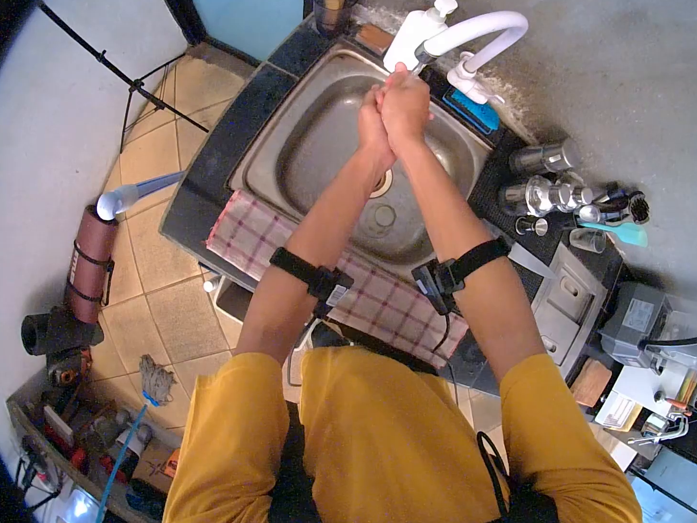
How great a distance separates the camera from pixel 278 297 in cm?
30.8

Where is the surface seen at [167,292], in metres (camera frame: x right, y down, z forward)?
(-0.974, 0.154, 1.350)

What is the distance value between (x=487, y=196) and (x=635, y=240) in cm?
40.1

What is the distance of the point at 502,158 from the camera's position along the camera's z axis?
1.953 ft

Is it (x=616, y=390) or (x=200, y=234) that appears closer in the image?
(x=200, y=234)

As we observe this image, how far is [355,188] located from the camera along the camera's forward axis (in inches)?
14.20

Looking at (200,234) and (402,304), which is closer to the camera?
(200,234)

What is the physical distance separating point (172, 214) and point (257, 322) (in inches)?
14.44

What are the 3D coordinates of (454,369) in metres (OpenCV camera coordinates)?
(0.246, 0.262, 0.646)

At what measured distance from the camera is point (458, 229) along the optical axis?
0.303 m

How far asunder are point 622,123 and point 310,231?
57.5cm

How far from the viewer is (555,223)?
0.629 metres

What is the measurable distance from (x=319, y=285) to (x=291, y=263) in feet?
0.146

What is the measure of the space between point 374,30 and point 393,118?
1.184 feet

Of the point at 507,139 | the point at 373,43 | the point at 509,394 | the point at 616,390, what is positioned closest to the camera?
the point at 509,394

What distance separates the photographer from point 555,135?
0.488 m

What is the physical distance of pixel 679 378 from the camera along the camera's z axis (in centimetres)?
47.2

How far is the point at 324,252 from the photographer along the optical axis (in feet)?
1.125

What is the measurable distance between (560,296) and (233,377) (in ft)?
2.823

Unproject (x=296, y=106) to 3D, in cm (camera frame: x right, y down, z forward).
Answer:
(-11.7, -30.8, 53.6)

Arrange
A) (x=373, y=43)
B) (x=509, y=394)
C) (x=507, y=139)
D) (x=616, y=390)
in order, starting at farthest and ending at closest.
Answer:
1. (x=616, y=390)
2. (x=507, y=139)
3. (x=373, y=43)
4. (x=509, y=394)

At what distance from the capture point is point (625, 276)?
2.301 ft

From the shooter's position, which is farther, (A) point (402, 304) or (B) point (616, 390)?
(B) point (616, 390)
